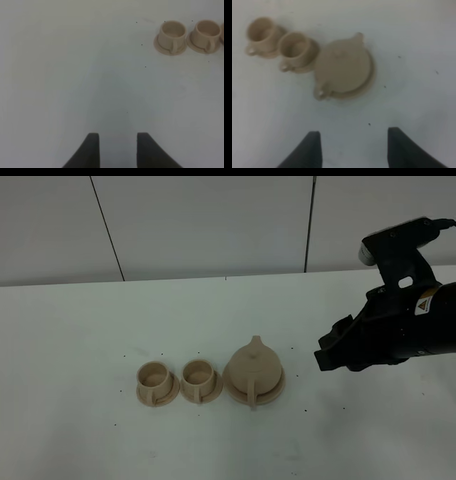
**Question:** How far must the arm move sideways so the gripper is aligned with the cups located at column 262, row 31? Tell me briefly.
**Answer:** Something like 15.0 cm to the left.

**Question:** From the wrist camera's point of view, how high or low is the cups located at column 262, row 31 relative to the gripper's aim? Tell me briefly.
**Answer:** Offset is 0.9 cm up.

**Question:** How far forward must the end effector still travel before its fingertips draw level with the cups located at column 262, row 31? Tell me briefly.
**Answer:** 32.0 cm in the pointing direction.

